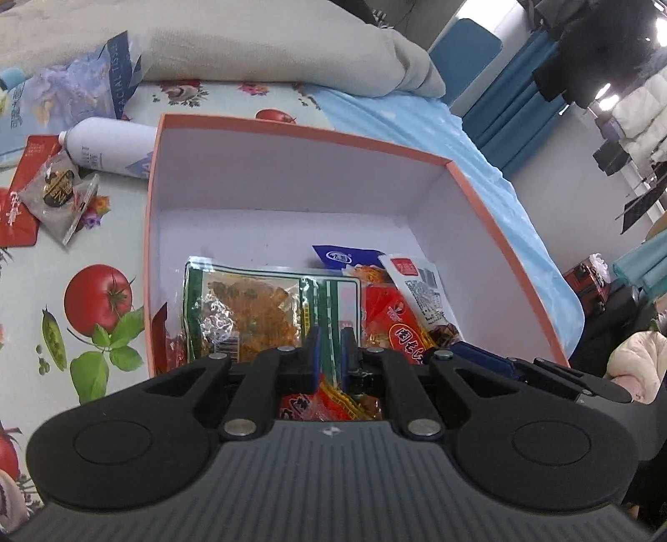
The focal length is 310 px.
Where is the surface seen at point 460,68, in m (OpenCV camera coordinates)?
(0.699, -1.066, 1.384)

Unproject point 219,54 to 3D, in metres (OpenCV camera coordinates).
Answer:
(-0.188, -0.339, 0.406)

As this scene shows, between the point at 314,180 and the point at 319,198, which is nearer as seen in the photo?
the point at 314,180

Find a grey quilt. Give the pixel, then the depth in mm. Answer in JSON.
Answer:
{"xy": [249, 37], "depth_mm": 430}

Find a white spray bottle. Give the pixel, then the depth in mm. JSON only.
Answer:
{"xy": [112, 146], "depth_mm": 243}

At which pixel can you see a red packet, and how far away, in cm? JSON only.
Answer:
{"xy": [316, 407], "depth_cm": 19.7}

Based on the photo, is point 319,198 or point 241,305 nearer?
point 241,305

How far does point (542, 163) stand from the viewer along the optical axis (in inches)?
71.30

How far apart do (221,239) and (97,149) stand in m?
0.172

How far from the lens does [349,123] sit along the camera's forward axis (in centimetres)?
52.4

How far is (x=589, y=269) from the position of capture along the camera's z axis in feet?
4.026

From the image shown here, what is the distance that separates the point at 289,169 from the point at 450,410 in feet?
0.890

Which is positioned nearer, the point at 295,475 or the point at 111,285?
the point at 295,475

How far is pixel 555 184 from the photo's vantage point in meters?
1.759

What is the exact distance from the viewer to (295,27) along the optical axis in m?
0.505

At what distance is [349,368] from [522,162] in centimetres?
239.9

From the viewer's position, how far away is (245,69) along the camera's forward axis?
17.74 inches

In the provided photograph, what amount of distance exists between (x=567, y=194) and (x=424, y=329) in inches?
84.84

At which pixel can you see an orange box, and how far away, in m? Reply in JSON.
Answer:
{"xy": [300, 129], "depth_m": 0.264}

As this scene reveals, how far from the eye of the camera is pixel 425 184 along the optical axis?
38.3 centimetres

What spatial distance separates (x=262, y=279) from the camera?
0.238 meters
